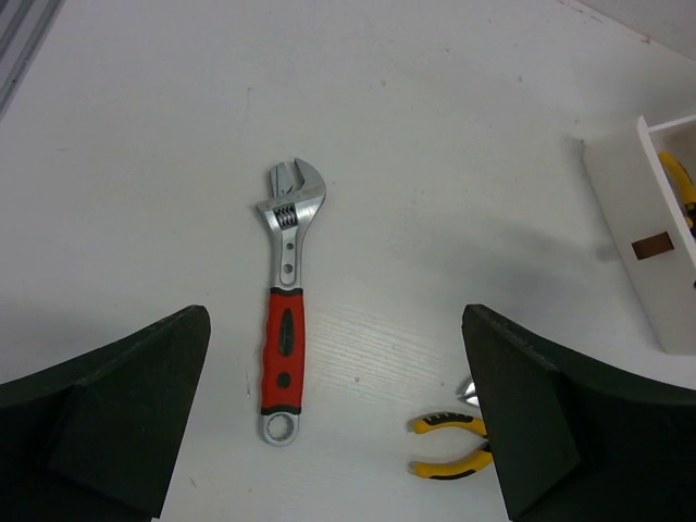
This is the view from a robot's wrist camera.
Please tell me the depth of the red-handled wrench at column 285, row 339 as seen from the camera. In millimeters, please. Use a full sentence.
The red-handled wrench at column 285, row 339 appears at a camera distance of 361mm.
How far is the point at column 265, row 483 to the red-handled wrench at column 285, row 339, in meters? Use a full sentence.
Measured in 3D, the distance from the point at column 265, row 483 to the red-handled wrench at column 285, row 339 is 0.119m.
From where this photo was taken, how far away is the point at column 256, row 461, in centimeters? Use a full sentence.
Measured from the camera, the point at column 256, row 461 is 35.0cm away.
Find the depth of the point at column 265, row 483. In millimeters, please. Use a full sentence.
The point at column 265, row 483 appears at a camera distance of 349mm.
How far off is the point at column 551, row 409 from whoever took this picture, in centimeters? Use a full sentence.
The range from the camera to the point at column 551, row 409 is 8.5cm.
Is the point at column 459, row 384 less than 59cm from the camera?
Yes.
